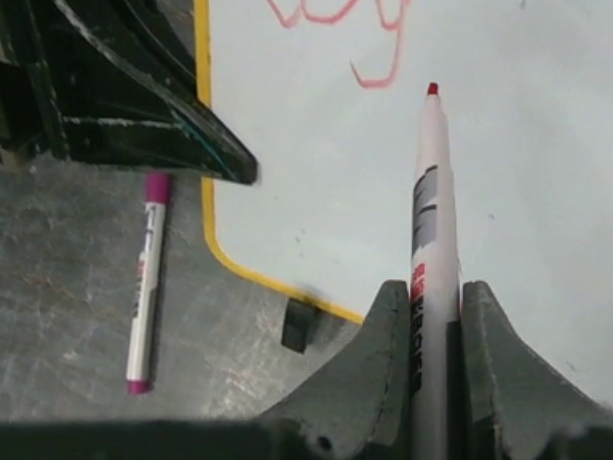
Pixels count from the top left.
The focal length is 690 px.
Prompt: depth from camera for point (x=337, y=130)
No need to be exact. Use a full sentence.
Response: Relative to the camera, point (x=337, y=130) sits at a depth of 278 mm.

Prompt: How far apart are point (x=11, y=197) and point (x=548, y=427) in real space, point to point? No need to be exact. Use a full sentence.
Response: From point (x=11, y=197) to point (x=548, y=427) it is 400 mm.

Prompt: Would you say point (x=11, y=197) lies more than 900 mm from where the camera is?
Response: No.

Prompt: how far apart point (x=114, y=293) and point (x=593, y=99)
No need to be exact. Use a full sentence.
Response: Point (x=593, y=99) lies at a distance from point (x=114, y=293) of about 278 mm.

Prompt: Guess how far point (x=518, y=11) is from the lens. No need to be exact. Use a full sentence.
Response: Looking through the camera, point (x=518, y=11) is about 213 mm away.

